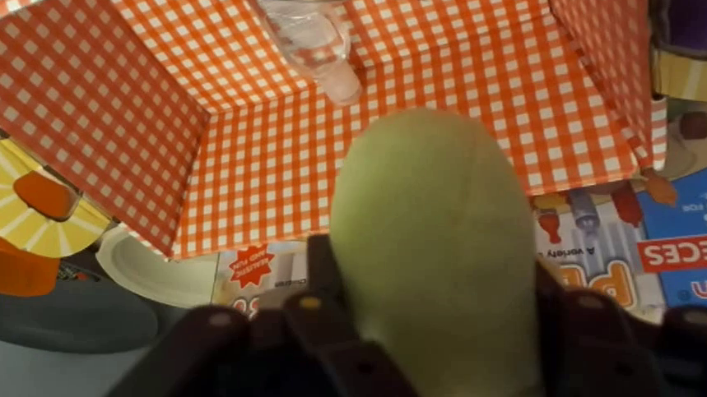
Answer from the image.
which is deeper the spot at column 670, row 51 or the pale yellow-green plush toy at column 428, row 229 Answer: The spot at column 670, row 51.
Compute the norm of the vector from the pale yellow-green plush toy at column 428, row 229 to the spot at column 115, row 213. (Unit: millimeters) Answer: approx 233 millimeters
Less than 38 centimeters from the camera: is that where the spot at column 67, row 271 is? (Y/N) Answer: N
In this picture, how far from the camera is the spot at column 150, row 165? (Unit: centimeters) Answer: Somewhere near 34.1 centimeters.
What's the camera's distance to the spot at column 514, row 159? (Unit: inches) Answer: About 10.7 inches from the camera.
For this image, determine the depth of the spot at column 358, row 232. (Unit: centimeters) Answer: The depth is 14.2 centimeters.
